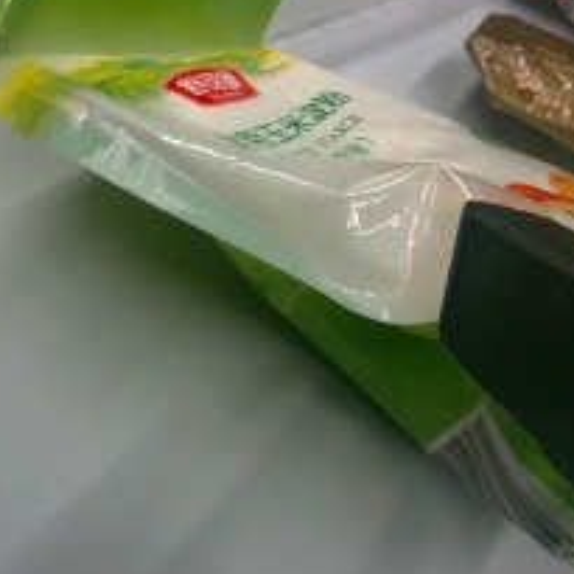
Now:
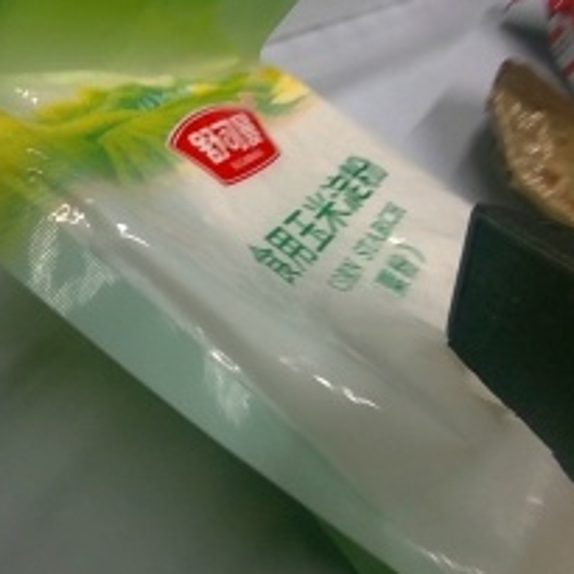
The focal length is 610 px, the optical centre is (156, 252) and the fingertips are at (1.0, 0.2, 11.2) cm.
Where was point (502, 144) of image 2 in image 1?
[483, 75]
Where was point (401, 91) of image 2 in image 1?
[402, 59]
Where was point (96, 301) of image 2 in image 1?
[108, 158]
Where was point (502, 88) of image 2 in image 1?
[480, 33]
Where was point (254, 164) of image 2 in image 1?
[232, 98]
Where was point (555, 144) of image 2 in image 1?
[531, 65]
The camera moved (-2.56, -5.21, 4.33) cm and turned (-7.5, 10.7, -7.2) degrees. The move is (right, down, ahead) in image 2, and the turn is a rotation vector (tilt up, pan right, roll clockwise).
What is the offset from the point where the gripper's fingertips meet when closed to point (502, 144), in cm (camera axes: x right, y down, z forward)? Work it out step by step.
Same point in image 1: (483, 75)
Lens distortion: small
Without the rotation = (483, 75) rotated by (7.5, -10.7, 7.2) degrees = (381, 38)
Disparity in x = 381 - 502 = -121 px
Pixels from centre = 381 - 156 = 225 px
Depth = (focal length * move right - pixels from centre * move ahead) / disparity = (610 * (-2.56) - 225 * 4.33) / (-121) = (-1561.6 - 974.25) / (-121) = -2535.85 / (-121) = 21.0 cm
Right of the camera: about 12.1 cm
Down from the camera: about -3.8 cm
From the fingertips = (right, down, depth) - fingertips = (12.1, -3.8, 21.0) - (1.0, 0.2, 11.2) = (11.1, -4.0, 9.8) cm
Between the fingers? no
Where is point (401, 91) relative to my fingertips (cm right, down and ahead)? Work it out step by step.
Same point in image 1: (402, 59)
Lens distortion: small
Without the rotation = (402, 59) rotated by (7.5, -10.7, 7.2) degrees = (312, 7)
Disparity in x = 312 - 401 = -89 px
Pixels from centre = 312 - 156 = 156 px
Depth = (focal length * move right - pixels from centre * move ahead) / disparity = (610 * (-2.56) - 156 * 4.33) / (-89) = (-1561.6 - 675.48) / (-89) = -2237.08 / (-89) = 25.1 cm
Right of the camera = (x - centre x) * depth / focal length = (401 - 156) * 25.1 / 610 = 10.1 cm
Down from the camera = (y - centre y) * depth / focal length = (91 - 252) * 25.1 / 610 = -6.6 cm
From the fingertips = (right, down, depth) - fingertips = (10.1, -6.6, 25.1) - (1.0, 0.2, 11.2) = (9.1, -6.8, 13.9) cm
Between the fingers? no
